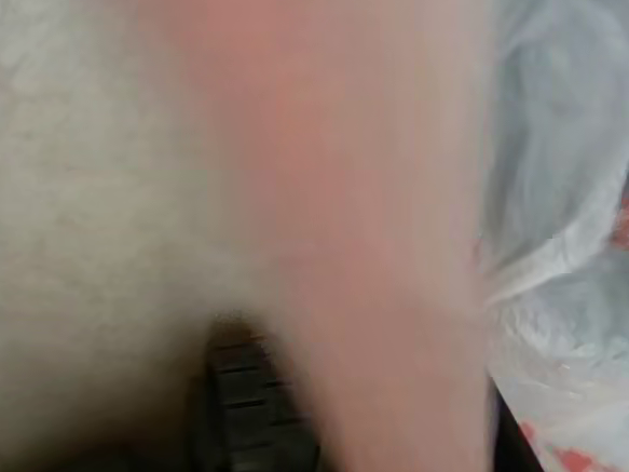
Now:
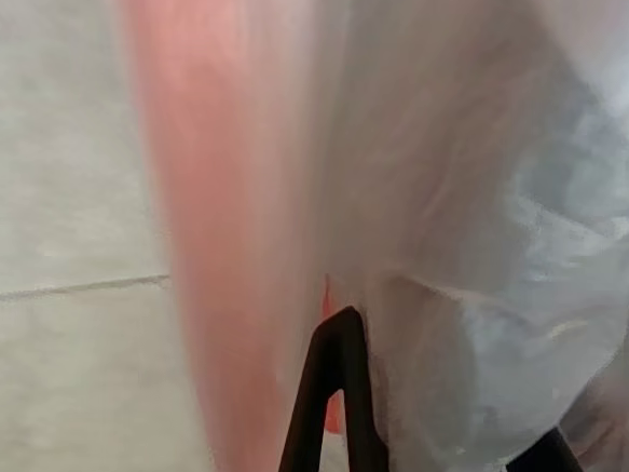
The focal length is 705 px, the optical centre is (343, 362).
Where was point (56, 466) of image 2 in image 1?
[44, 120]
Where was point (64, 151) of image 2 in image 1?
out of view
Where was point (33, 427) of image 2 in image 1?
[15, 67]
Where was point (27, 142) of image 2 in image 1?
out of view
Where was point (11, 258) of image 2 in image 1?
out of view
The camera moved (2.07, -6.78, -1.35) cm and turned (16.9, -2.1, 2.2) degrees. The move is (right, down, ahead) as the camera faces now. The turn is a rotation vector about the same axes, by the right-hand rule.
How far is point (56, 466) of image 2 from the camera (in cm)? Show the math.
Same point in image 1: (44, 120)
Lens distortion: small
With the camera's turn undone = (44, 120) rotated by (-16.9, 2.1, -2.2) degrees = (84, 349)
Disparity in y = 349 - 466 = -117 px
Pixels from centre = 349 - 362 = -13 px
Depth = (focal length * move down - pixels from centre * move ahead) / disparity = (705 * (-6.78) - (-13) * (-1.35)) / (-117) = (-4779.9 - 17.55) / (-117) = -4797.45 / (-117) = 41.0 cm
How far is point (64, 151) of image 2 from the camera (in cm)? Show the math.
Same point in image 1: out of view, so can't triangulate
Estimated depth ~ 32.2 cm
